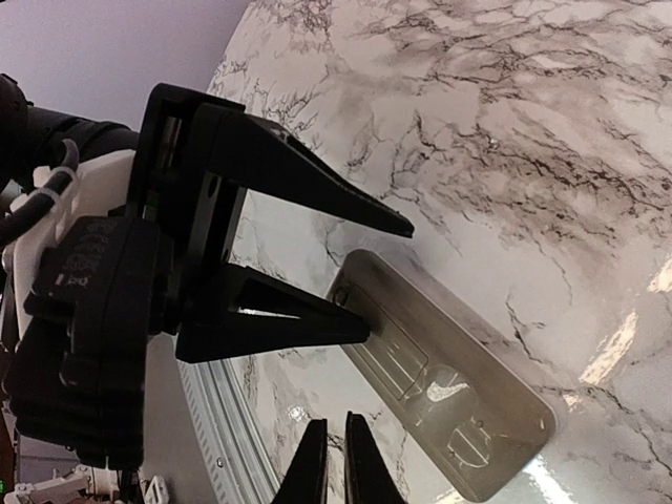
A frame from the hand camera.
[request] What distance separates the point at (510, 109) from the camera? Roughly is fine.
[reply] around 6 inches
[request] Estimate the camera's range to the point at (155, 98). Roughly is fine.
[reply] around 4 inches
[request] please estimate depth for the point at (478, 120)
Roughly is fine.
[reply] around 6 inches
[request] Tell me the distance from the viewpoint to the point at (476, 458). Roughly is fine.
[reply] around 4 inches
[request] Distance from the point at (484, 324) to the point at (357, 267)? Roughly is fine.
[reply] around 3 inches
